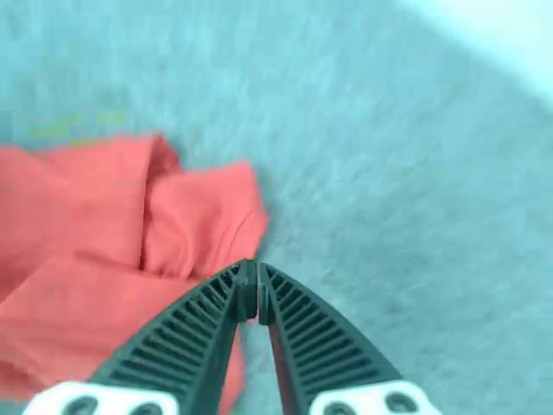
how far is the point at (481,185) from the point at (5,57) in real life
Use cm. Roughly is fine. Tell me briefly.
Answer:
Straight-line distance, the point at (5,57) to the point at (481,185): 40cm.
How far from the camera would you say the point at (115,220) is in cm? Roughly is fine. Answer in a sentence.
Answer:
In this image, the depth of the point at (115,220) is roughly 27cm.
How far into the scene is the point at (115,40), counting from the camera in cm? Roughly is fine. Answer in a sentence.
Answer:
The range from the camera to the point at (115,40) is 30cm.
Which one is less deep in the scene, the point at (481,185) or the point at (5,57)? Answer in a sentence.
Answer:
Weighing the point at (481,185) against the point at (5,57) for camera distance, the nearer is the point at (5,57).
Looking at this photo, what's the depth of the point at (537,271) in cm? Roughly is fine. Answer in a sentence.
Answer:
From the viewpoint of this photo, the point at (537,271) is 35cm away.
